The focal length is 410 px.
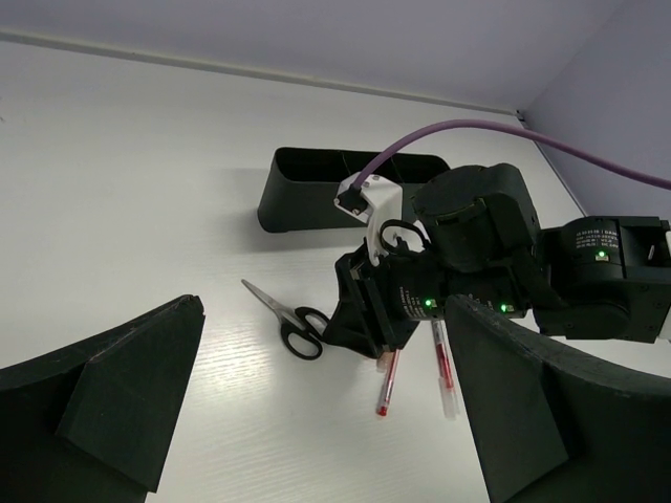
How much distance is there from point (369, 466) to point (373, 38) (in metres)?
0.655

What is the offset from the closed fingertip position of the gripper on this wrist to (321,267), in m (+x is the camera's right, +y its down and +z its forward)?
(-0.015, -0.004, 0.343)

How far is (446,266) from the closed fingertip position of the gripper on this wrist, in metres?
0.171

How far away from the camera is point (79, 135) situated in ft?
1.525

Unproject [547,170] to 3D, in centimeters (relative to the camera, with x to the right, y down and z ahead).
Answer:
(43.0, -17.9, 83.8)

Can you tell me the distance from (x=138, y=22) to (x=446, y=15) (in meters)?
0.491

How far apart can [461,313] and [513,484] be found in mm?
52

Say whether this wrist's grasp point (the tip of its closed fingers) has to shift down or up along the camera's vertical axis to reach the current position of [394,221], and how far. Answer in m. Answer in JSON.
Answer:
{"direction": "up", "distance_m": 0.045}

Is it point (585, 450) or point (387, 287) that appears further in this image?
point (387, 287)

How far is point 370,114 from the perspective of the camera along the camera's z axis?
707mm

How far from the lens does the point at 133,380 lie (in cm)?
10.1

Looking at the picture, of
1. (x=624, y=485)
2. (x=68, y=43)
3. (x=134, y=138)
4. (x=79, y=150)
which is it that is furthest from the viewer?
(x=68, y=43)

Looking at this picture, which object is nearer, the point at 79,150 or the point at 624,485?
the point at 624,485

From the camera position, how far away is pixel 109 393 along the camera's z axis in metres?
0.091

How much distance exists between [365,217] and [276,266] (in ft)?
0.533

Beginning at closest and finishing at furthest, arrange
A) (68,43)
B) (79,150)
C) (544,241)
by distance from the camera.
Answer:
(544,241) < (79,150) < (68,43)

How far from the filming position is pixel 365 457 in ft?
1.287

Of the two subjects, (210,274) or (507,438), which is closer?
(507,438)

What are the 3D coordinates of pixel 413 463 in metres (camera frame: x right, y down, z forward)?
(0.075, 0.205, 0.406)

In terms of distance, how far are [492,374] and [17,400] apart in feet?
0.333

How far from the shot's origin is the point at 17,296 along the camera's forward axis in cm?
35.4

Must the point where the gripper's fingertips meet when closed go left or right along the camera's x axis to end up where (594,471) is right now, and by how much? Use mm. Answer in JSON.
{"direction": "right", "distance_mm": 48}

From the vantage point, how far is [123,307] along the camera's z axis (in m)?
0.382

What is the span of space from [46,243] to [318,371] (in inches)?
11.43

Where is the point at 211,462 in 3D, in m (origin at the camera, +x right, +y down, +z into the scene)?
(-0.107, 0.172, 0.342)

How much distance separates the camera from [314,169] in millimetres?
474

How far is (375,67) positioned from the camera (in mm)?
751
